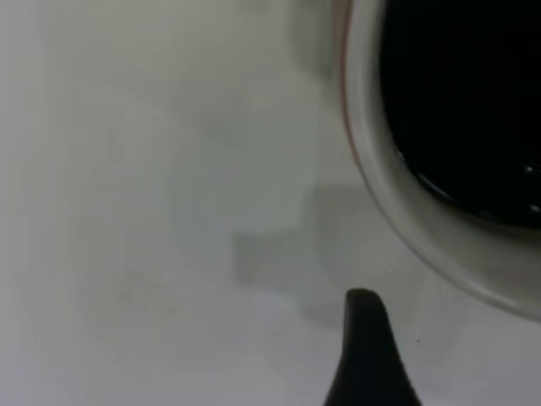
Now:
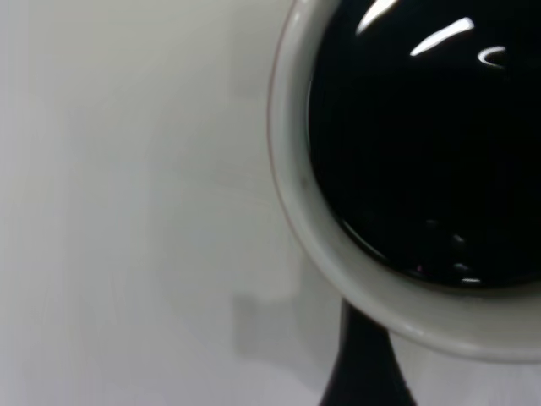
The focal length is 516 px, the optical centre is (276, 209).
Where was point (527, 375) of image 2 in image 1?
out of view
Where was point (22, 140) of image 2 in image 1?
out of view
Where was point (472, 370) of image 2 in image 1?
out of view
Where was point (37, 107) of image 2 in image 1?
out of view
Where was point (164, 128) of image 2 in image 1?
out of view
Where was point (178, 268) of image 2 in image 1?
out of view
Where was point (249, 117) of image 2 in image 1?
out of view
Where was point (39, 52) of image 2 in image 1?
out of view
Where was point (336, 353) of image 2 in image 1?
on the gripper
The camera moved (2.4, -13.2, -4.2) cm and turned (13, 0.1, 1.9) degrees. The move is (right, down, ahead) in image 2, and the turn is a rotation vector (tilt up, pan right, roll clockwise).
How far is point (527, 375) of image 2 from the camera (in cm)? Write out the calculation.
Same point in image 1: out of view, so can't triangulate
Estimated depth ≈ 19.2 cm
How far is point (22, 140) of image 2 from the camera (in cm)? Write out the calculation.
Same point in image 1: out of view, so can't triangulate
Estimated depth ≈ 22.0 cm
